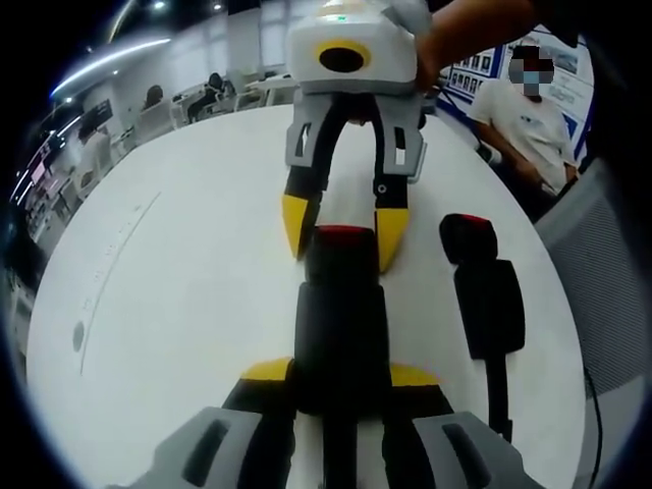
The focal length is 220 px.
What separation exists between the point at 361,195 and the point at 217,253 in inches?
6.31

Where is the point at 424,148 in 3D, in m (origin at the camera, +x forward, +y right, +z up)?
(0.128, 0.062, 0.082)

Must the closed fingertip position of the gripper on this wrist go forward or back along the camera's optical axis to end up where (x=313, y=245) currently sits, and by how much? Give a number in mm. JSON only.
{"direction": "forward", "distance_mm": 35}

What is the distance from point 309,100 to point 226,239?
14.5 cm

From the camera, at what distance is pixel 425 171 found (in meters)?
0.272

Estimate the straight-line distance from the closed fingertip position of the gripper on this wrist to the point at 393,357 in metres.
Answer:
0.037

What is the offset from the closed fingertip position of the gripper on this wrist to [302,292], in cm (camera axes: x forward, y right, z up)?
(1.1, -2.4, 4.1)

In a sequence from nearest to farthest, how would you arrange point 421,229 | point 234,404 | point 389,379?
point 234,404
point 389,379
point 421,229

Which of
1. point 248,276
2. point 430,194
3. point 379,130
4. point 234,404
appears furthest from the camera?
point 430,194

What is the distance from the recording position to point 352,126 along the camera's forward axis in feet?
1.223

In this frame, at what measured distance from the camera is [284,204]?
0.507 ft

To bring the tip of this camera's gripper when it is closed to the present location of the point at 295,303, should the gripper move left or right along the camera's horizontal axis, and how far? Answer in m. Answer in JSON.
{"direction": "left", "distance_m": 0.033}

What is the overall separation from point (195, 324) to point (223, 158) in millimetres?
285

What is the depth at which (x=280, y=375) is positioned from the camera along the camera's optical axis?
0.287 ft

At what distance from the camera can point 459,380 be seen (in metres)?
0.117

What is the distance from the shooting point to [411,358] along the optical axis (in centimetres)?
12.9

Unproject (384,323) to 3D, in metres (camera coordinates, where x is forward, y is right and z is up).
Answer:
(0.112, 0.026, -0.033)

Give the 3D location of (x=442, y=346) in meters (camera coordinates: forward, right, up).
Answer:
(0.133, 0.076, -0.060)

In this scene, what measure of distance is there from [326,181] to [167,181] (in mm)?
308

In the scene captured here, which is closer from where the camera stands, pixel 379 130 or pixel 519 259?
pixel 379 130

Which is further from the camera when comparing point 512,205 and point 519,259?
point 512,205

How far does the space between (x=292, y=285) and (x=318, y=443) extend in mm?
114

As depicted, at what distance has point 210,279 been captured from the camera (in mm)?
160

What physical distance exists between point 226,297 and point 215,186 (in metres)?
0.175

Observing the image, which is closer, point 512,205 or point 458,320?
point 458,320

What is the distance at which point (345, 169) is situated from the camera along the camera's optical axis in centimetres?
26.1

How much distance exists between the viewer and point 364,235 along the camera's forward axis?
15.3 cm
